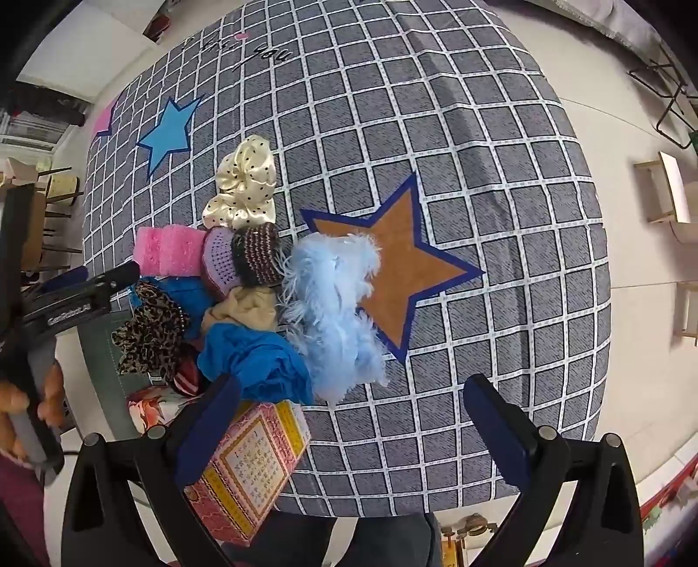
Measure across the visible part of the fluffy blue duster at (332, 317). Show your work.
True size: about 13.9 cm
Edges: (328, 236), (337, 401)
Size in the image = sqrt((337 - 328)^2 + (401 - 236)^2) = 165 px
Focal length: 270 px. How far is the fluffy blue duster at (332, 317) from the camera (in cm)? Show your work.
Depth = focal length * true size / size in the image = 270 * 13.9 / 165 = 22.7 cm
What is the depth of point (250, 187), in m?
0.215
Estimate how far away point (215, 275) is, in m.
0.211
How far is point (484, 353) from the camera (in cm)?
22.2
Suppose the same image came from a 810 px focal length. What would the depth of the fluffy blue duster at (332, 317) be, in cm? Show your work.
Depth = focal length * true size / size in the image = 810 * 13.9 / 165 = 68.2 cm
